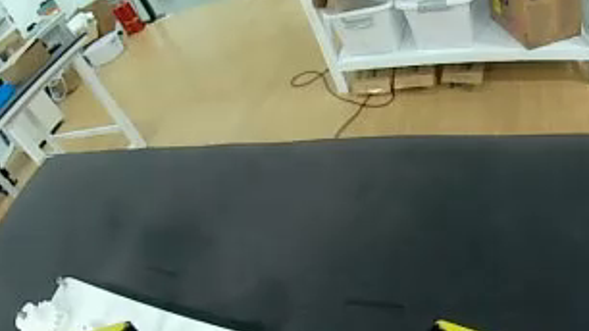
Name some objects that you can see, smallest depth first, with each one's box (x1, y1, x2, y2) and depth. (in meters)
cardboard box: [441, 64, 485, 87], 1.415 m
cardboard box: [0, 40, 52, 85], 1.520 m
cardboard box: [395, 65, 437, 90], 1.526 m
cardboard box: [348, 69, 393, 96], 1.681 m

